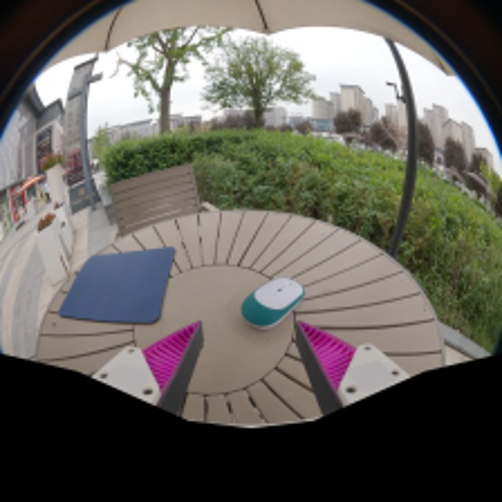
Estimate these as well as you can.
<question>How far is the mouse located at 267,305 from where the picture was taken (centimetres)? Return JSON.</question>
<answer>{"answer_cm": 24.7}</answer>
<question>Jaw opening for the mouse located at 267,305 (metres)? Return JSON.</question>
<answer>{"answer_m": 0.053}</answer>
